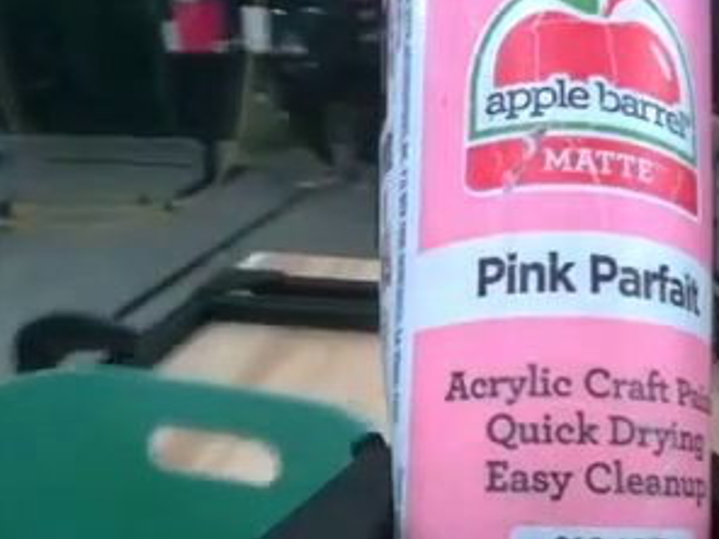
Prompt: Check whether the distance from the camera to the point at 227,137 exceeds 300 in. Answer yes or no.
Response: no

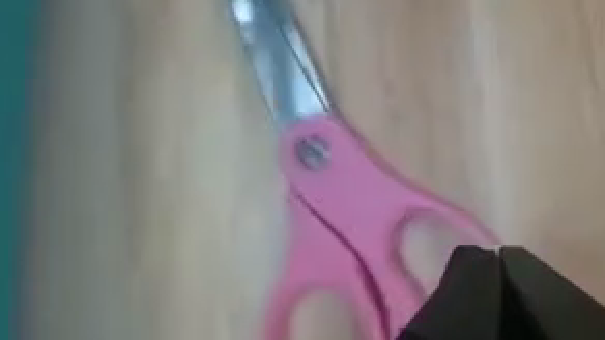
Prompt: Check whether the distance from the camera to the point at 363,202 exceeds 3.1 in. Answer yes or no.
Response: yes

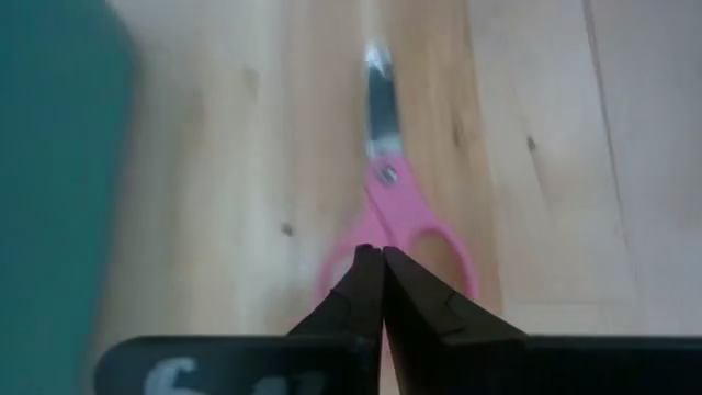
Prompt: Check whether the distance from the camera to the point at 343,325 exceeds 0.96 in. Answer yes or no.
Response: yes

